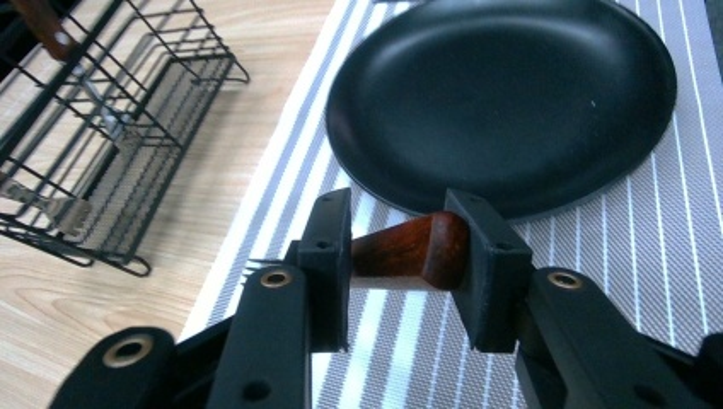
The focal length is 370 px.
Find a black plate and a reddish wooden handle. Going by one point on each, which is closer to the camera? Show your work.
Black plate: at (502, 103), depth ≈ 25.4 cm
Reddish wooden handle: at (408, 249), depth ≈ 9.3 cm
Depths: 9.3 < 25.4
Closer to the camera: reddish wooden handle
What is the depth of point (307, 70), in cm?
34.3
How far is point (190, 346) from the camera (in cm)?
6.6
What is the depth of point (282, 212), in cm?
26.9
